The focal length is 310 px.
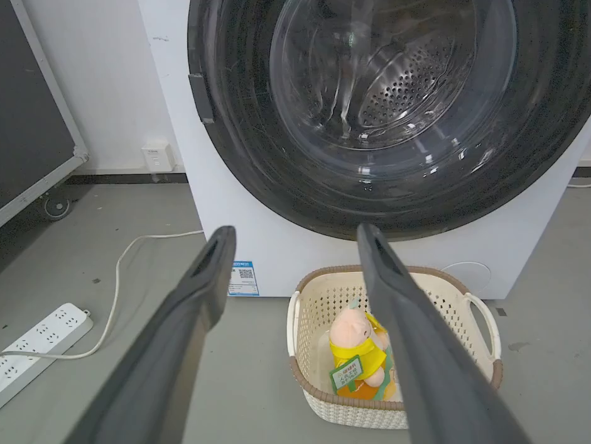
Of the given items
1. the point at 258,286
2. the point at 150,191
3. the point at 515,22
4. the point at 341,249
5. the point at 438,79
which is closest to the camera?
the point at 515,22

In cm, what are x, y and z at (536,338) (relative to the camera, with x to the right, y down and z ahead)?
(48.5, 23.5, 59.4)

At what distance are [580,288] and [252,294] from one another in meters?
0.753

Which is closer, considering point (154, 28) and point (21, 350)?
point (154, 28)

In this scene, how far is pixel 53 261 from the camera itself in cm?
90.1

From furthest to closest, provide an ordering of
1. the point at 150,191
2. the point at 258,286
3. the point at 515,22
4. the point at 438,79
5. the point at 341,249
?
the point at 150,191 > the point at 258,286 > the point at 341,249 > the point at 438,79 > the point at 515,22

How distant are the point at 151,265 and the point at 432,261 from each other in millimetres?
713

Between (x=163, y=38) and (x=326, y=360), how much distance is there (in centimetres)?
56.8

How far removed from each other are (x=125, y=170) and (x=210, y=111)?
96.2 cm

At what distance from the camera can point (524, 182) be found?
407mm

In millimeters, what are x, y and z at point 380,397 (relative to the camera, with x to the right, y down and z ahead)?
(136, 284, 491)

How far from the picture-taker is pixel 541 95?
1.141 feet

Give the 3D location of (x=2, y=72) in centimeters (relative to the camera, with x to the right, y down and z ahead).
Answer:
(-77.7, -39.5, 78.2)

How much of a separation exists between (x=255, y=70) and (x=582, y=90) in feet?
1.296

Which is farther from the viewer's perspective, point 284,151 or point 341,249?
point 341,249

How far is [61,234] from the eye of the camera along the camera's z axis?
3.297ft

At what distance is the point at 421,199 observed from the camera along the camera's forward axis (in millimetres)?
451

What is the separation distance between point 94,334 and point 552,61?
3.066 ft

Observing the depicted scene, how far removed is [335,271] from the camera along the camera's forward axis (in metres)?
0.573

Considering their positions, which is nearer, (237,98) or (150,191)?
(237,98)

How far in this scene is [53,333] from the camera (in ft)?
2.186

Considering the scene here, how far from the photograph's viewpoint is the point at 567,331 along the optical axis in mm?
598

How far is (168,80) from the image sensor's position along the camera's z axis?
1.359 ft
